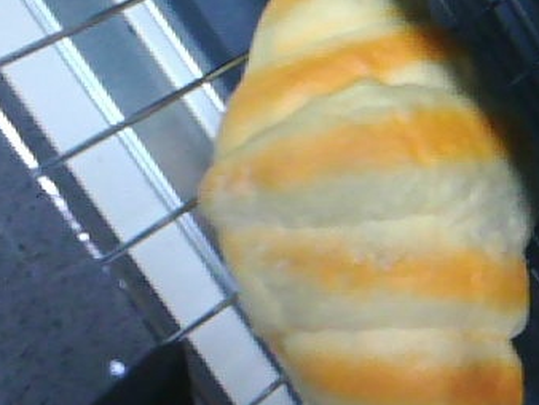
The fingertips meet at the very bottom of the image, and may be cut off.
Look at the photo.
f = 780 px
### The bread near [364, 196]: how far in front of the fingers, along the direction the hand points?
About 3.7 cm, forward only.

